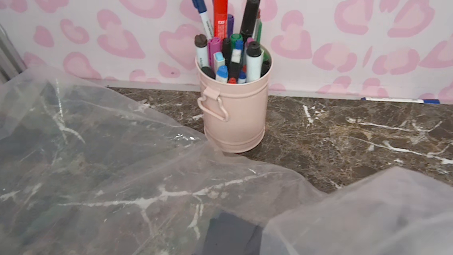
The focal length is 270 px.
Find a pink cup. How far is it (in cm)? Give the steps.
Location: (232, 104)
Opposite edges: (199, 107), (266, 112)
Span in the image = √((266 - 199)² + (112 - 107)²) = 67 px
Physical span ≈ 8.5 cm
Depth = focal length · physical span / span in the image = 270 · 8.5 / 67 = 34.3 cm
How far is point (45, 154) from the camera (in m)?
0.361
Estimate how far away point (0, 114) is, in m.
0.395
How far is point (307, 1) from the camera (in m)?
0.386
